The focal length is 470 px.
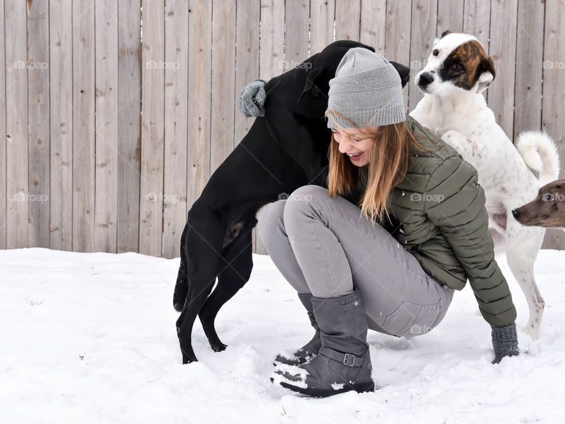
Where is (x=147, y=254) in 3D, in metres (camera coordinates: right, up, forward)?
(-1.21, -0.38, 4.24)

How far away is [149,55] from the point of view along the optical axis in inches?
161

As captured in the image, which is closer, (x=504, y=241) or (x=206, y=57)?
(x=504, y=241)

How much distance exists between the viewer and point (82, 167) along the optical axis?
4.22 meters

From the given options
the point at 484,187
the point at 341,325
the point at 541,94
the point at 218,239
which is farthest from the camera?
the point at 541,94

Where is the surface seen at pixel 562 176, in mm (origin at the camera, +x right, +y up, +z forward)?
(2380, 303, 4029)

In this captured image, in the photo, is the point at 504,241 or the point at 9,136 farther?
the point at 9,136

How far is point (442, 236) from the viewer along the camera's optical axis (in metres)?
1.81

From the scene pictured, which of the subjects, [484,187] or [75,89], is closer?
[484,187]

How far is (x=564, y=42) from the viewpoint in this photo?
3943mm

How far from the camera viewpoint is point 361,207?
1.78 meters

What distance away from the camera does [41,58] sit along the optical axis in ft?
13.6

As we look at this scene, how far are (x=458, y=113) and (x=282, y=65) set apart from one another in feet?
6.51

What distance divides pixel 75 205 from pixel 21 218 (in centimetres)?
52

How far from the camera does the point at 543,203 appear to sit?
2374 millimetres

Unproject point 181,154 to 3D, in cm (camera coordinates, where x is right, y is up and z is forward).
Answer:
(-88, 50, 414)

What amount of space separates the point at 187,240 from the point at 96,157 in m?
2.45

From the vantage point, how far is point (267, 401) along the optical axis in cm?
166

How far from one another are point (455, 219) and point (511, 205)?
105cm

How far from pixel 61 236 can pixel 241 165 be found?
2.81 meters

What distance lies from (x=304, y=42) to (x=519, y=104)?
1.88 m

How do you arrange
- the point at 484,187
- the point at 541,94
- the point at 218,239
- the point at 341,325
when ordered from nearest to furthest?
the point at 341,325 → the point at 218,239 → the point at 484,187 → the point at 541,94

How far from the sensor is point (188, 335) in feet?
6.69
